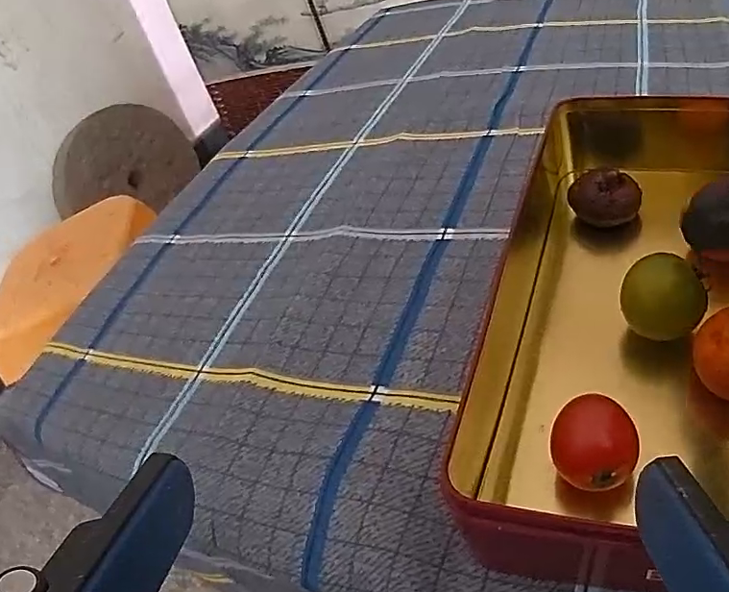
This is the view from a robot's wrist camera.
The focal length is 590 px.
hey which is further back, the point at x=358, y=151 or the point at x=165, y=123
point at x=165, y=123
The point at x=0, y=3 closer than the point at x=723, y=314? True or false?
False
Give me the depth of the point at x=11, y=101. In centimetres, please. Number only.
128.3
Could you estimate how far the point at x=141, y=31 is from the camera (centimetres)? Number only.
159.7
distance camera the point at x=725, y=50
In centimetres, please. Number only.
38.9
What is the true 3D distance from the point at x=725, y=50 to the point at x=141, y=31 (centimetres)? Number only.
167.4
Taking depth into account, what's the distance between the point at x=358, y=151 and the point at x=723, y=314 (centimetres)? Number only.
29.4
